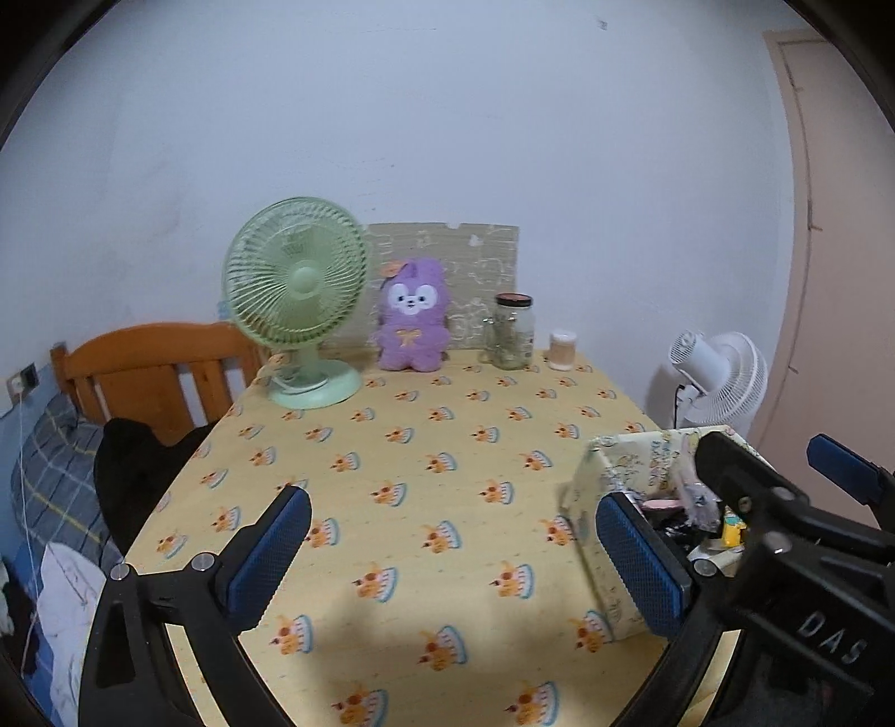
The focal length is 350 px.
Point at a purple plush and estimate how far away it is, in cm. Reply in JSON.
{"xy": [414, 298], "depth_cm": 63.6}
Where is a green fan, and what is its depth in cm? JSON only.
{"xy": [296, 263], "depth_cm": 39.7}
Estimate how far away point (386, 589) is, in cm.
25.6
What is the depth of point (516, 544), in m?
0.30
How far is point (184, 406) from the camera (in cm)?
74.0
